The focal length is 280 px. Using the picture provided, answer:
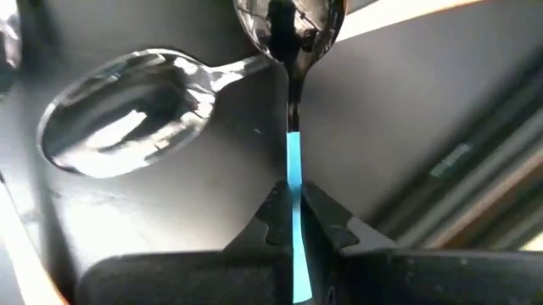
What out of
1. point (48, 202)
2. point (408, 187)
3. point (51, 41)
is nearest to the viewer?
point (51, 41)

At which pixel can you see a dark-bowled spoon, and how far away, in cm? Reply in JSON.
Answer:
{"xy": [292, 34], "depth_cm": 8.6}

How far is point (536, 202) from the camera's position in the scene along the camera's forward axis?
0.137 m

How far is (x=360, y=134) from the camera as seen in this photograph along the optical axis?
11.7 centimetres

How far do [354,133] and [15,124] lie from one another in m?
0.127

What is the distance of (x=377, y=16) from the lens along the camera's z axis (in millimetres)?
95

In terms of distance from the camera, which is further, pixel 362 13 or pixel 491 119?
pixel 491 119

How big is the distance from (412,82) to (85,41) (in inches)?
4.66

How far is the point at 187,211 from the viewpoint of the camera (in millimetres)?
123

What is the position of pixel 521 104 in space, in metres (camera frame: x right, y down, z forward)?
(0.109, -0.021, 0.119)

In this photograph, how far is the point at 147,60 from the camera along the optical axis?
0.091m

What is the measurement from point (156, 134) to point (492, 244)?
0.582 feet

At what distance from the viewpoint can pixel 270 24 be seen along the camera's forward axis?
8.5 cm

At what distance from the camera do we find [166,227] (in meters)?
0.126

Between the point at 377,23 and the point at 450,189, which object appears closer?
the point at 377,23

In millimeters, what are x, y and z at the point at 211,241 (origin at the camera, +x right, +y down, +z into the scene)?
(-29, 43, 134)

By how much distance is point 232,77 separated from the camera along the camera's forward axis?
0.099 metres

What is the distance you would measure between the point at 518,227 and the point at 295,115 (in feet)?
0.454
